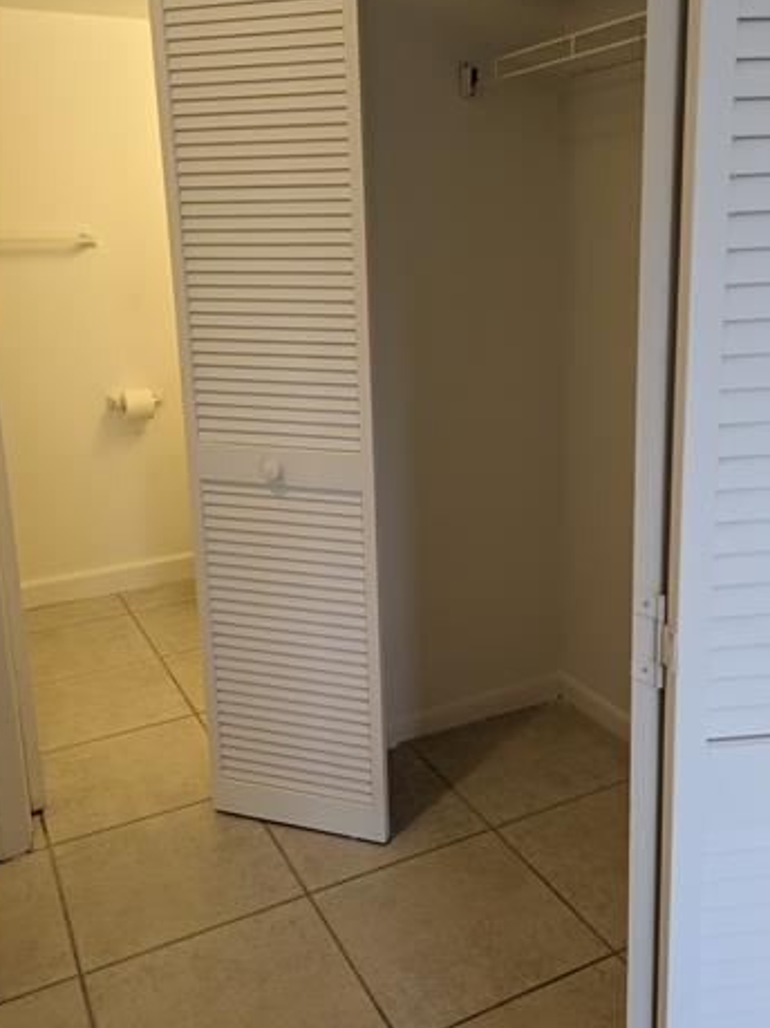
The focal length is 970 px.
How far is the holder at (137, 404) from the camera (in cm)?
367.5
